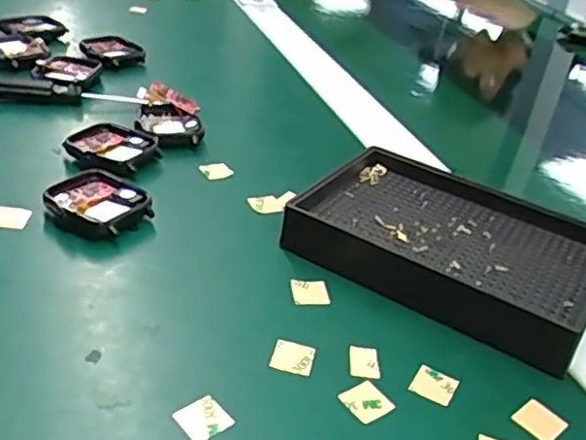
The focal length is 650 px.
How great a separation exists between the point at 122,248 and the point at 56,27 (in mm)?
293

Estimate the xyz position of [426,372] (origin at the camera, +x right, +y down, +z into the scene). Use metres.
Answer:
(0.051, 0.058, 0.251)

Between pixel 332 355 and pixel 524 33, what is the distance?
1.202 meters

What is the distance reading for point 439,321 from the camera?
0.277 meters

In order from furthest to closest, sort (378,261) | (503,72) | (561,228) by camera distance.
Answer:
(503,72), (561,228), (378,261)

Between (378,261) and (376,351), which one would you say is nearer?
(376,351)

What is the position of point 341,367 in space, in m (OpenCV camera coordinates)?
(0.018, 0.056, 0.251)

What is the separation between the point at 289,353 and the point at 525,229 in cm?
14.5

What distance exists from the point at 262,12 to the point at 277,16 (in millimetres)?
17

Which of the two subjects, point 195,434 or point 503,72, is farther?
point 503,72

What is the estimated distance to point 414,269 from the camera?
27.4 centimetres

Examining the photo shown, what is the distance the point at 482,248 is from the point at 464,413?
0.304 feet

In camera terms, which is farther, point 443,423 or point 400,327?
point 400,327

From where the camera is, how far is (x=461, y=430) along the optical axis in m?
0.229

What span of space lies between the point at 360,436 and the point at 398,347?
47 millimetres

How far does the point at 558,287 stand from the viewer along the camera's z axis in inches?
11.13

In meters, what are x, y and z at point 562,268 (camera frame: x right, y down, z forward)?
(0.123, 0.022, 0.298)

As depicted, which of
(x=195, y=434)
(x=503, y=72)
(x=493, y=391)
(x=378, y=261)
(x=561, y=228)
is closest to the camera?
(x=195, y=434)

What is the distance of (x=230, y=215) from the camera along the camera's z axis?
1.122 ft

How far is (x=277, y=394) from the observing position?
0.238m

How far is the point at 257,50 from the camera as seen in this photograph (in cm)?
58.4

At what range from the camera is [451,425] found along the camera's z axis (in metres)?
0.231

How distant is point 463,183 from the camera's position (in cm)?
34.5
